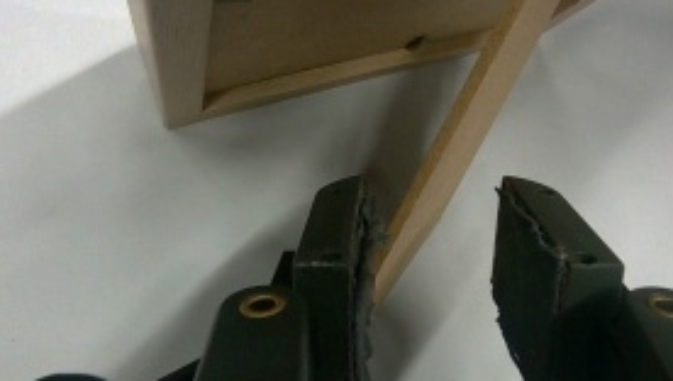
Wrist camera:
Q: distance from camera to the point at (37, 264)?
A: 12.2 centimeters
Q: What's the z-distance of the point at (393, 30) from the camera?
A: 13.8 centimeters
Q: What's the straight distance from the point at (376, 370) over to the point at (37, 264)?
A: 7.8 centimeters
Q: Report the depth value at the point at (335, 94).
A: 15.3 centimeters
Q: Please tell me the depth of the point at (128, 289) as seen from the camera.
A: 12.2 centimeters
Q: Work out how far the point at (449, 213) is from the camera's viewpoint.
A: 14.0 centimeters
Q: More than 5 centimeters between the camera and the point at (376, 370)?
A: yep
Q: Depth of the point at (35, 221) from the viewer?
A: 12.6 centimeters
